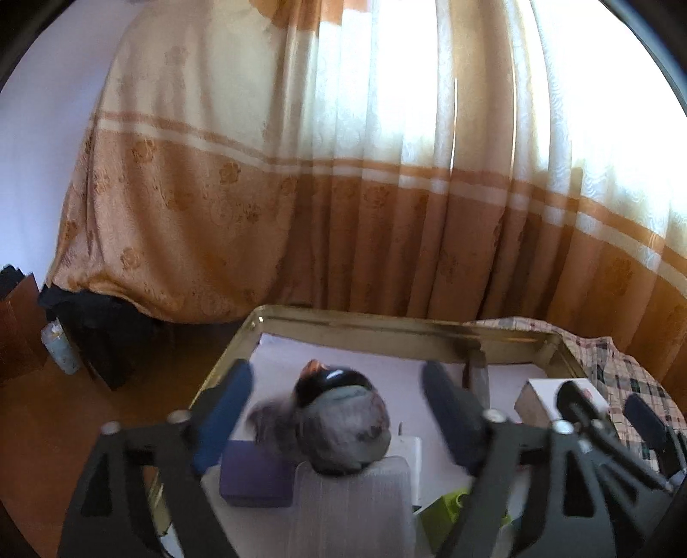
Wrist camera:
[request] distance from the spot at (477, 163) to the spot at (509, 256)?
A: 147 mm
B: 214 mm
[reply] B
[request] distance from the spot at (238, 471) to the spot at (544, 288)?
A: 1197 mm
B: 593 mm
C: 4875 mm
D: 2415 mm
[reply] B
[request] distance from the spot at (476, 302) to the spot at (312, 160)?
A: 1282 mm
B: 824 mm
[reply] B
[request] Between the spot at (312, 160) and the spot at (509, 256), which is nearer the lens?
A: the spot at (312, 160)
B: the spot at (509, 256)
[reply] B
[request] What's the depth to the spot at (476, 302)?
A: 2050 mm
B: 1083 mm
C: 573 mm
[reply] C
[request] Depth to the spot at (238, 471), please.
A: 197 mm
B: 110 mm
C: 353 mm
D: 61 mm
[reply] B
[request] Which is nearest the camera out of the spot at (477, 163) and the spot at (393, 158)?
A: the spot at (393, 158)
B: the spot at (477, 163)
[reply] B
